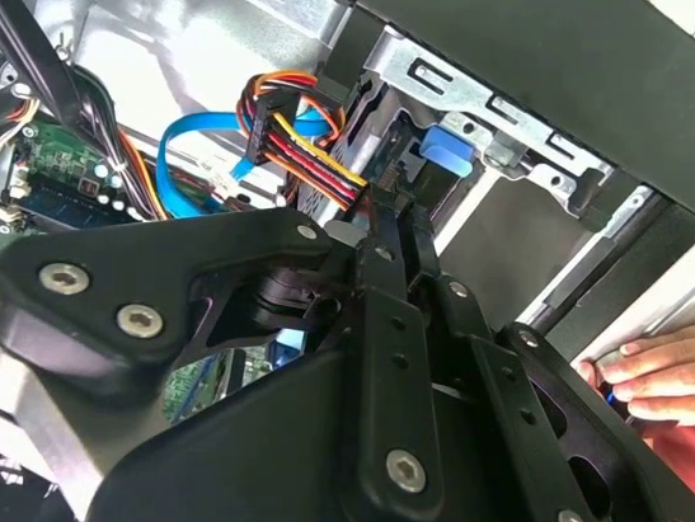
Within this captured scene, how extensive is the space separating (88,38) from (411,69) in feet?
0.768

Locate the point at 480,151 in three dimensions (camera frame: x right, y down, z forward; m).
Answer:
(0.042, -0.034, 0.156)

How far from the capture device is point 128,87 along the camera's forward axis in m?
0.297

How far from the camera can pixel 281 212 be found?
0.377ft

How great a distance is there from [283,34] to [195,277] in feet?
0.781

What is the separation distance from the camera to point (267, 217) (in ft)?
0.364

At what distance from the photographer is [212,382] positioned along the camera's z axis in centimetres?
35.5

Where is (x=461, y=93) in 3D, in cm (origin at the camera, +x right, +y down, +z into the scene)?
(3.1, -4.6, 13.6)

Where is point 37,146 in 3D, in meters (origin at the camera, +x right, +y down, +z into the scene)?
(-0.183, -0.068, 0.296)

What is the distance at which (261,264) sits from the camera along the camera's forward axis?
102 mm

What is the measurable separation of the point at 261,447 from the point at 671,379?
41.4cm

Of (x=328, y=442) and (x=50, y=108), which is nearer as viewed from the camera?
(x=328, y=442)

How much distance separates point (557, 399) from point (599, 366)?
0.379m

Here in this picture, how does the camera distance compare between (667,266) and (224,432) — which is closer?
(224,432)

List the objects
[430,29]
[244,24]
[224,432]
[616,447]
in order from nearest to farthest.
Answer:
[224,432] < [616,447] < [430,29] < [244,24]

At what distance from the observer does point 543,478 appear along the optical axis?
0.075 metres

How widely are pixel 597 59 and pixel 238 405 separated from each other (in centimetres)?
12.3

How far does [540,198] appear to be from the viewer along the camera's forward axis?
0.745ft

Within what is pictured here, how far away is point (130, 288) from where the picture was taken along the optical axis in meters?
0.077

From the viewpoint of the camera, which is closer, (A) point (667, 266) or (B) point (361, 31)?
(B) point (361, 31)

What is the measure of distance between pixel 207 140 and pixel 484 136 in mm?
195

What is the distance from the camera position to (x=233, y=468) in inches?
2.51

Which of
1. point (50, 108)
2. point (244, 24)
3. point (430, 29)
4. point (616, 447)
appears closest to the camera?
point (616, 447)
